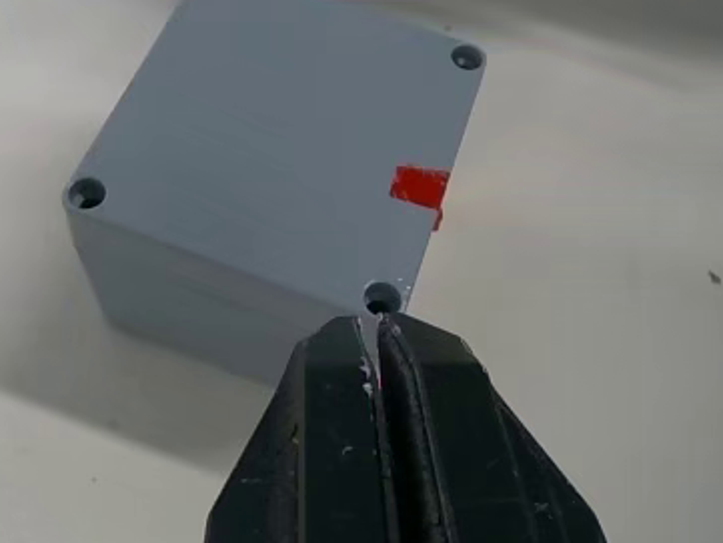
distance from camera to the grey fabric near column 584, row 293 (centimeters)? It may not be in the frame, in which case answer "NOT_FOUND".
NOT_FOUND

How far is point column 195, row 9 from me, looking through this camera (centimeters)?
approx. 17.4cm

